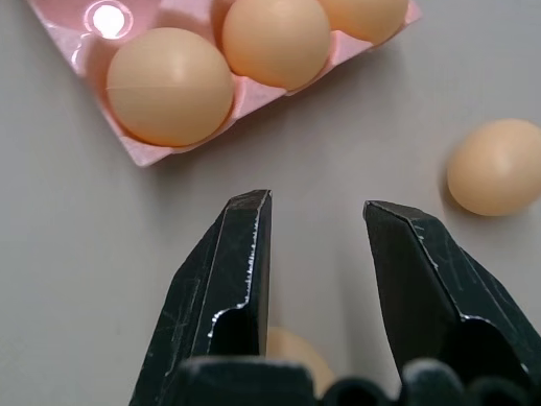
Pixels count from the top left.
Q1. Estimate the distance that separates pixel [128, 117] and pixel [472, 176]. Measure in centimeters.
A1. ~12.8 cm

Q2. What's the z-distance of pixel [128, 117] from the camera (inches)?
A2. That's 5.3 in.

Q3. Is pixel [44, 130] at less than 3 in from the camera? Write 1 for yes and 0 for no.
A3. 0

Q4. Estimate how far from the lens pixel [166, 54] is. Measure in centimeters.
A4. 13.2 cm, roughly.

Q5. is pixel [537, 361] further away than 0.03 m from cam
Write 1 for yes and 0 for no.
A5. 1

